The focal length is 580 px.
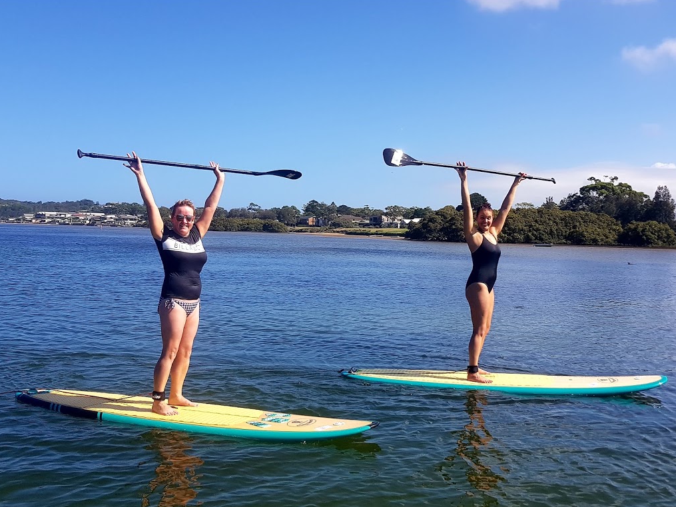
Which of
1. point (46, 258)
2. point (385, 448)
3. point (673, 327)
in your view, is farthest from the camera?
point (46, 258)

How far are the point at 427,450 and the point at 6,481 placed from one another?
4861 mm

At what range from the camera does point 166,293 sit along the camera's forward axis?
24.2 ft

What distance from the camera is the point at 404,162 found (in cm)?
1054

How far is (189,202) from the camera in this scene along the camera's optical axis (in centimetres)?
762

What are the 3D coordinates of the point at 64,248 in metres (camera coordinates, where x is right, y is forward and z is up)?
(-29.84, 63.55, 0.50)

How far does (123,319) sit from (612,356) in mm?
13329

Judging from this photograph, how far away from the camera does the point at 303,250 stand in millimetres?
76310

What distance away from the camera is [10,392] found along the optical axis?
30.2ft

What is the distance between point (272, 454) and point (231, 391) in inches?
112

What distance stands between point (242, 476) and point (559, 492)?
3.49m

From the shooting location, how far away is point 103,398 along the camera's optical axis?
871cm

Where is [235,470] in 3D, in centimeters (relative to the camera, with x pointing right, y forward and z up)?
(-117, 664, -248)

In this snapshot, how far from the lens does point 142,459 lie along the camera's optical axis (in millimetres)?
6870

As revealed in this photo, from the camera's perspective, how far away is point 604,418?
8.93 m

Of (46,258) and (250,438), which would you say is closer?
(250,438)

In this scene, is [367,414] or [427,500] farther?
[367,414]

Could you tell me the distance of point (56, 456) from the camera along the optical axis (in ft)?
22.8

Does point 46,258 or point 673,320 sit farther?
point 46,258

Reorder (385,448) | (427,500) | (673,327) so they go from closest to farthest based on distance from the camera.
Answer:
1. (427,500)
2. (385,448)
3. (673,327)

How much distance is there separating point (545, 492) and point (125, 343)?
10236 mm

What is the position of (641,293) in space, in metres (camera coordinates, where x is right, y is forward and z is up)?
(15.89, 30.45, -2.09)

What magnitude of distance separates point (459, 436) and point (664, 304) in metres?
21.9
